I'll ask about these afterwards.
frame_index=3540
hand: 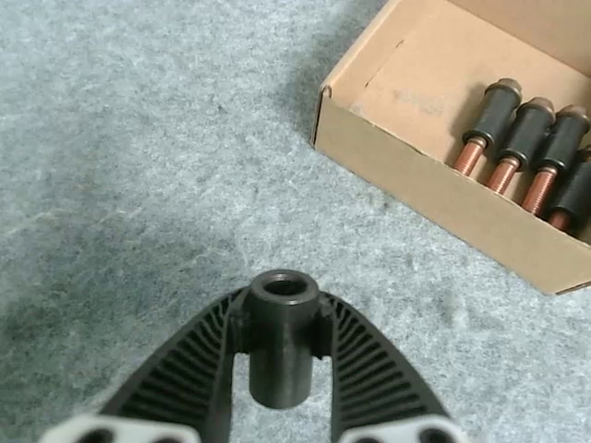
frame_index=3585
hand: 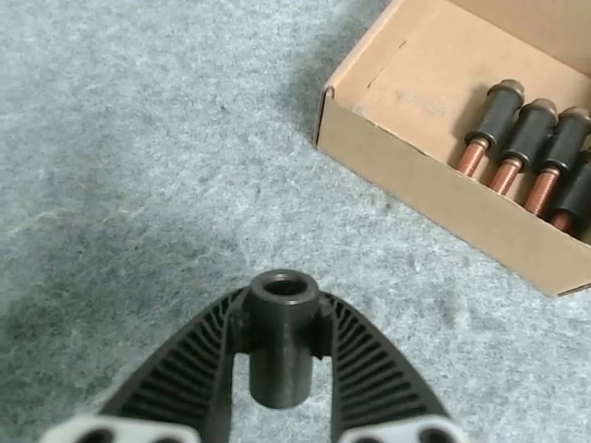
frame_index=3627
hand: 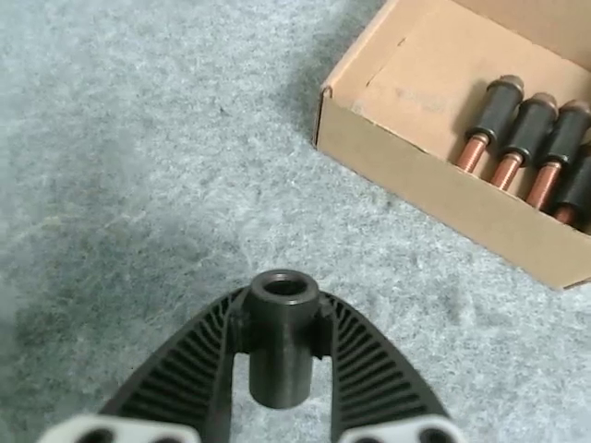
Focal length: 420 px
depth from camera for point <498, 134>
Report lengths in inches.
About 8.8 in
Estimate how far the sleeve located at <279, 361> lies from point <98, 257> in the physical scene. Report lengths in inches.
About 5.2 in
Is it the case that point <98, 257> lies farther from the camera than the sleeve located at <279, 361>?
Yes
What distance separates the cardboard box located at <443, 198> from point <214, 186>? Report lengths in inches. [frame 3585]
About 4.6 in
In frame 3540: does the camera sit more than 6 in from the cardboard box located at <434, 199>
Yes
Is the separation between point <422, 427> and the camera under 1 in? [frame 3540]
No
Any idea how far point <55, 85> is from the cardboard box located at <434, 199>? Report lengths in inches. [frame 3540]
About 8.5 in
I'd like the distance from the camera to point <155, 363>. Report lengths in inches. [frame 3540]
About 3.6 in
